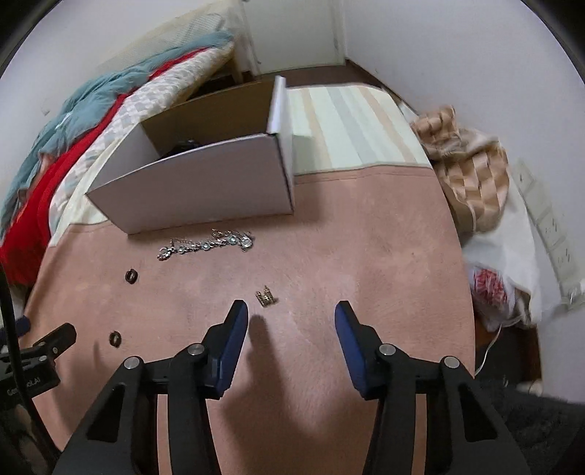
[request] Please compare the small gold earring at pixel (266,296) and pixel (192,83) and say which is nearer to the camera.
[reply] The small gold earring at pixel (266,296), it seems.
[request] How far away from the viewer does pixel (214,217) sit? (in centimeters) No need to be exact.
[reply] Approximately 17 centimeters.
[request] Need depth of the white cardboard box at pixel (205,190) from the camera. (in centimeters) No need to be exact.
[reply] Around 15 centimeters.
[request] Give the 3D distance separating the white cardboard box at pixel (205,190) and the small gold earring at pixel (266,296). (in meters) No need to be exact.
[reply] I'd say 0.08 meters.
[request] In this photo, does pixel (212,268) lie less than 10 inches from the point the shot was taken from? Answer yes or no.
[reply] Yes.
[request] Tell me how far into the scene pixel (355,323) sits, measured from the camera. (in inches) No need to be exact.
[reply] Around 4 inches.
